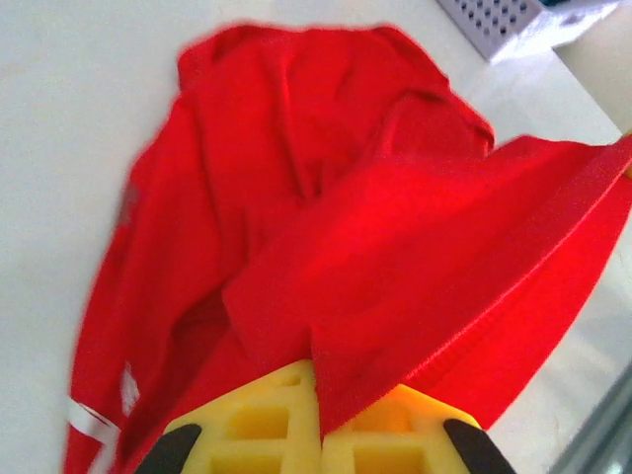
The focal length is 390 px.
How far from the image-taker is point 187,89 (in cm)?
25.9

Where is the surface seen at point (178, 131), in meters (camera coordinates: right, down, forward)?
(-0.090, -0.068, 0.250)

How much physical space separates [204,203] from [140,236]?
4.8 centimetres

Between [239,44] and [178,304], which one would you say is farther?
[239,44]

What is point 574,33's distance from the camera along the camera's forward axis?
1.800ft

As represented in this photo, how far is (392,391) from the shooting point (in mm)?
74

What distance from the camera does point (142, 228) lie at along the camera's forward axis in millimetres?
219

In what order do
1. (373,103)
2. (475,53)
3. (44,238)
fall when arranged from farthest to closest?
(475,53), (373,103), (44,238)

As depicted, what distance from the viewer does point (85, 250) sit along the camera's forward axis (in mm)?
226

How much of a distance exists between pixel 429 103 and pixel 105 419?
0.350m

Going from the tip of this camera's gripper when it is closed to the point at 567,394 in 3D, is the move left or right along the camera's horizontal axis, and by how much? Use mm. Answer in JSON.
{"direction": "right", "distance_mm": 199}

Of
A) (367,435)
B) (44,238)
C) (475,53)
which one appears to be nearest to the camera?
(367,435)

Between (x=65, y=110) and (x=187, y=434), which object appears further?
(x=65, y=110)

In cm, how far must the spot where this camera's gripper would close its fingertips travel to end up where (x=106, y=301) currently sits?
15.7

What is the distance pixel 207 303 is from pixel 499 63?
18.55 inches

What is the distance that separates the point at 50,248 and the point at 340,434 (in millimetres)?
225

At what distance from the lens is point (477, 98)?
43.8cm

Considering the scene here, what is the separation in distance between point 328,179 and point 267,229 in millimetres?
61

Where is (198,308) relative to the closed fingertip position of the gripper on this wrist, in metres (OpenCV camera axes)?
(-0.069, 0.007, 0.130)

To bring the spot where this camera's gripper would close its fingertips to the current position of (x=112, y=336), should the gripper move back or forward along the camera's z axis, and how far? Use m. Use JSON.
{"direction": "forward", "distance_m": 0.102}

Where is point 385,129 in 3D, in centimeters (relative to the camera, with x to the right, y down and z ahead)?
(5.5, -8.5, 31.0)

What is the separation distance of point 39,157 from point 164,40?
0.141 meters

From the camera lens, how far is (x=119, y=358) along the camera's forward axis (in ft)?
0.642

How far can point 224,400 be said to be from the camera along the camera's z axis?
7.2 cm

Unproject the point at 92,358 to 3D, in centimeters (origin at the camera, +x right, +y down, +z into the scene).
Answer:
(-11.1, 6.1, 19.0)

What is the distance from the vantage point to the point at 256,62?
28.1cm

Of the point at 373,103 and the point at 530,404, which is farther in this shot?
the point at 373,103
